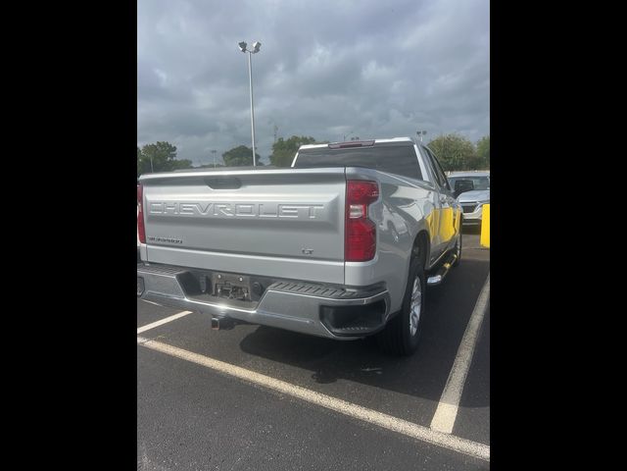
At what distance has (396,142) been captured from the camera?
4.49m

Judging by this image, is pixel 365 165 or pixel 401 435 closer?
pixel 401 435

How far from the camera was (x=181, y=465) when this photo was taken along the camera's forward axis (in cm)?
216

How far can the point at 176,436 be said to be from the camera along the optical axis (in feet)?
7.91

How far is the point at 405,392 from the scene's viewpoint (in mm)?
2869

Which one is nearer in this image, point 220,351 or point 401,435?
point 401,435

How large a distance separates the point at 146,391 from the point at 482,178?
500 inches

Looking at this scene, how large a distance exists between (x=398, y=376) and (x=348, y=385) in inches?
16.5

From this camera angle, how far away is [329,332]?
2459 millimetres

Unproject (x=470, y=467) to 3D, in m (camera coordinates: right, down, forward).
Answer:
(0.84, 1.24, 2.10)

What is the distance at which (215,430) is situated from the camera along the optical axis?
2447 millimetres

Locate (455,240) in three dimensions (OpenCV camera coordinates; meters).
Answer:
(2.29, 0.09, 6.34)

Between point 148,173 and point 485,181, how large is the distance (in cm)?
1194

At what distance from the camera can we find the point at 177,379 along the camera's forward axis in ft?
10.2

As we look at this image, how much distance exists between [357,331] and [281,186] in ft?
3.55

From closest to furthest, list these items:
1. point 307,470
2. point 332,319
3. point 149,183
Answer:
point 307,470 → point 332,319 → point 149,183

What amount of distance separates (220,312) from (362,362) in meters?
1.31

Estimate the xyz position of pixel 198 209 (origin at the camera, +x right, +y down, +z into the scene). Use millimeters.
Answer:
(-899, -203, 3061)

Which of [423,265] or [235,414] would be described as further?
[423,265]

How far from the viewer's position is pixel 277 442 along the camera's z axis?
2.32 m

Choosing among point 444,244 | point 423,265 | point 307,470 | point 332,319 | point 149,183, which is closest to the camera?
point 307,470

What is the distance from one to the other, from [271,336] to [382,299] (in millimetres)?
1672

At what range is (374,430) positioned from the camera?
2418 millimetres
